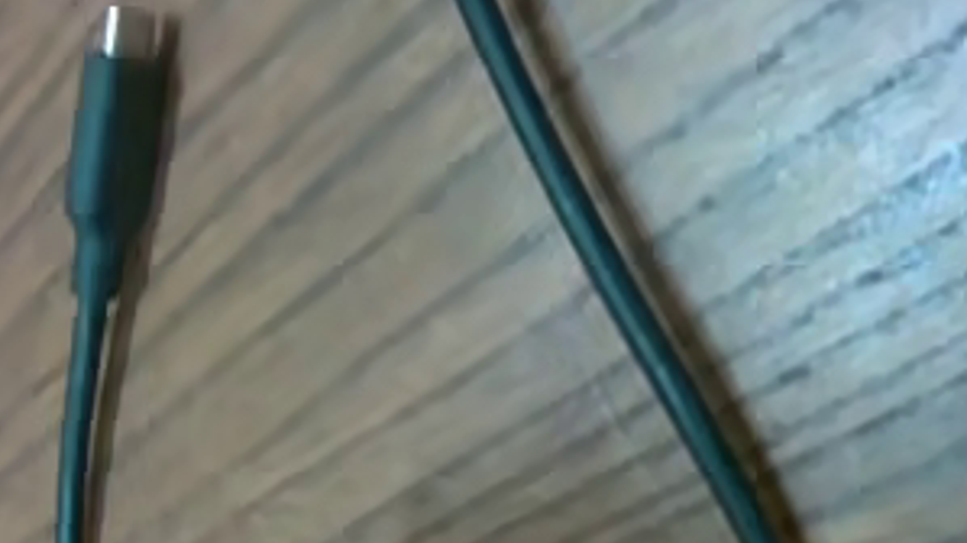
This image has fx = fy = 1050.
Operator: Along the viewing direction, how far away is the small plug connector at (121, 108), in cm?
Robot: Estimated at 14.4 cm.
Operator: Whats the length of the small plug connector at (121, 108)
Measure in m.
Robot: It measures roughly 0.042 m.
